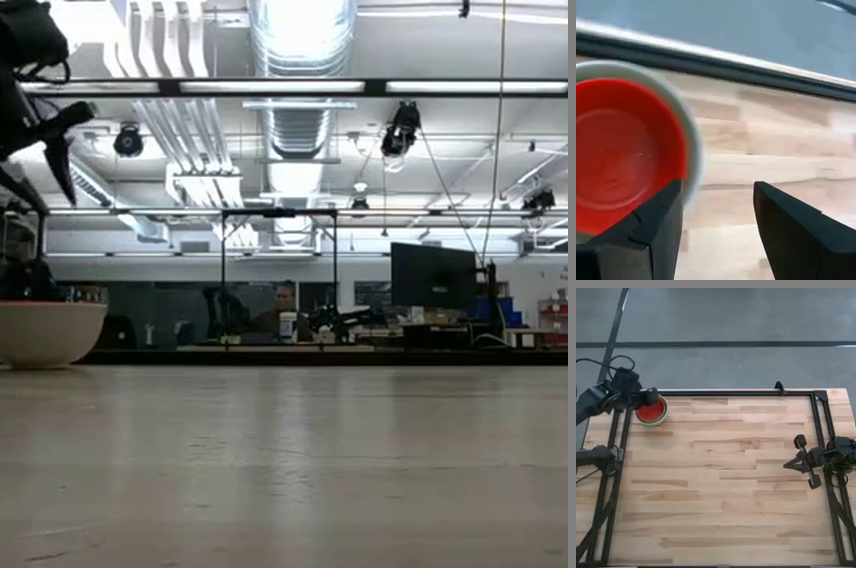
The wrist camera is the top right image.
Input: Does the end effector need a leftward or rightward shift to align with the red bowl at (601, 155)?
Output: left
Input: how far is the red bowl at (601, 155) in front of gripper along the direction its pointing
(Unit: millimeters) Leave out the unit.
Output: 136
